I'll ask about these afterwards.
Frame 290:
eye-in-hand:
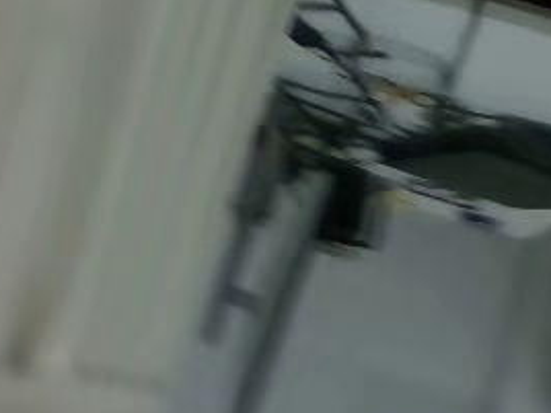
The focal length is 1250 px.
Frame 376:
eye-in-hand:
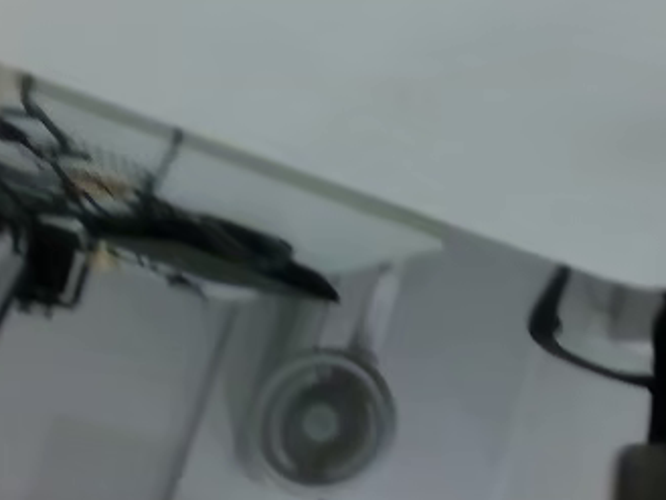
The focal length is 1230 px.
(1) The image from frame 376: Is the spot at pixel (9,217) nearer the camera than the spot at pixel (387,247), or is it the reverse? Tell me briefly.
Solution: the spot at pixel (387,247)
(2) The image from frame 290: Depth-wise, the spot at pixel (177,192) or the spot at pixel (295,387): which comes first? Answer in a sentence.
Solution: That would be the spot at pixel (177,192).
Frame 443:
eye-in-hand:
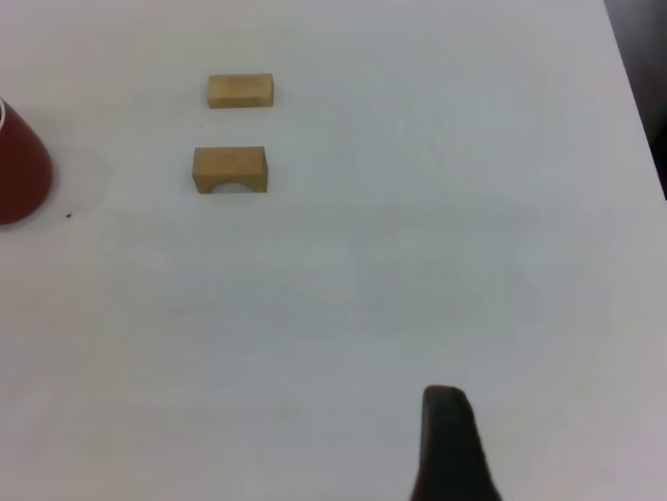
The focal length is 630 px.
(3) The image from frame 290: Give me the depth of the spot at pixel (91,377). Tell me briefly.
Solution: Roughly 773 mm.
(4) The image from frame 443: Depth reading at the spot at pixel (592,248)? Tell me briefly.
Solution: Depth: 527 mm.
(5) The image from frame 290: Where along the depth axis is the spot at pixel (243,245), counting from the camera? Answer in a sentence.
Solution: I'd estimate 2432 mm.
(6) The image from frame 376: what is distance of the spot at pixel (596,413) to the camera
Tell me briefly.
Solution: Estimated at 3458 mm.
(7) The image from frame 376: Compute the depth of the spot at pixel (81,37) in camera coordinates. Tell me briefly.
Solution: 589 mm or so.
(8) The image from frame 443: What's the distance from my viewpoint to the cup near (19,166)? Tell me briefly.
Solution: Roughly 512 mm.
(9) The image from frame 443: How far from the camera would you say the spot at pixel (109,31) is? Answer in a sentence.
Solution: It's about 658 mm away.
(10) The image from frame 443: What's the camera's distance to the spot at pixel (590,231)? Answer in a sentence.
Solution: The depth is 535 mm.
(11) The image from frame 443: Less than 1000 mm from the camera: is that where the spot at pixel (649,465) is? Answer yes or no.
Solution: yes
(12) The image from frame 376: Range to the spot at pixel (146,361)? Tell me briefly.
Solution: Estimated at 3379 mm.
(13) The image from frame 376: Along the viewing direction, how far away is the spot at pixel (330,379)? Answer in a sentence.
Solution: Its depth is about 2981 mm.
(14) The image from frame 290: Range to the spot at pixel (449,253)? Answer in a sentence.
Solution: It's about 3408 mm away.
